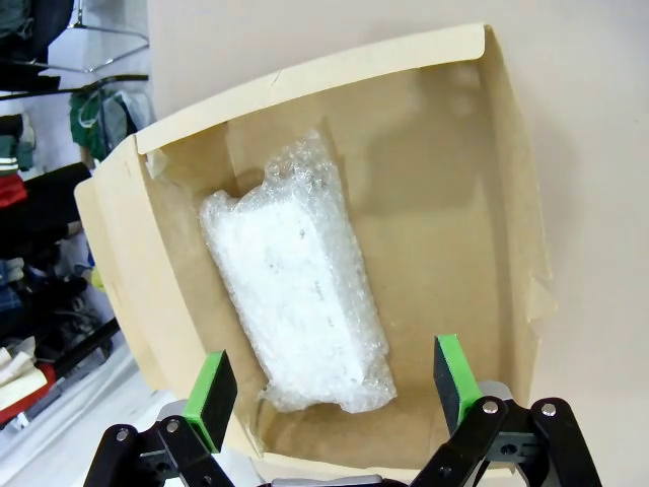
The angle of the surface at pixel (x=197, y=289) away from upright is 11 degrees.
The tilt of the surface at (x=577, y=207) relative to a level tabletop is 0 degrees.
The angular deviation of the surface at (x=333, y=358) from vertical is 81 degrees.
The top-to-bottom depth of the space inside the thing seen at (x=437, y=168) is 89 mm.
